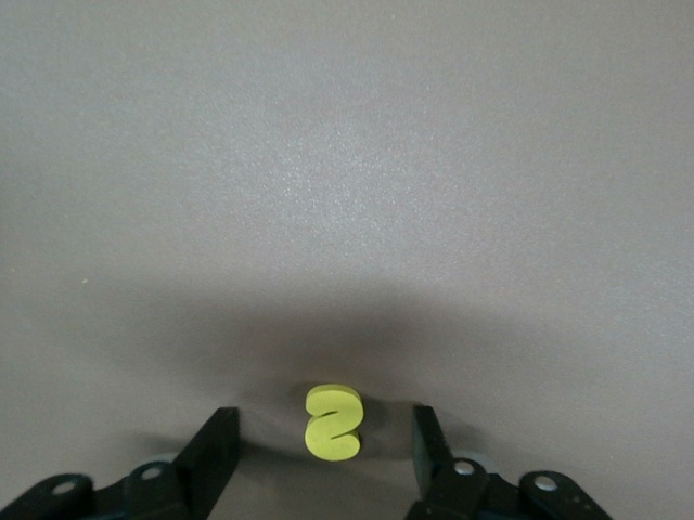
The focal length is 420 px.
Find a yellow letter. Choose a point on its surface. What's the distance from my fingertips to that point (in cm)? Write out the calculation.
Where the fingertips would meet: at (324, 423), depth ≈ 16.4 cm
Yellow letter: at (336, 408), depth ≈ 14.3 cm
Forward = object depth − fingertip depth = 14.3 − 16.4 = -2.1 cm
Right of the fingertips ≈ 0.6 cm
Down from the fingertips ≈ -1.3 cm
Distance = √(forward² + right² + down²) = √((-2.1)² + 0.6² + (-1.3)²) = 2.5 cm
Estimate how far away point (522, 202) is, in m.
0.15
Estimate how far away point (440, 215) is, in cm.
14.9
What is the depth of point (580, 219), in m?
0.15
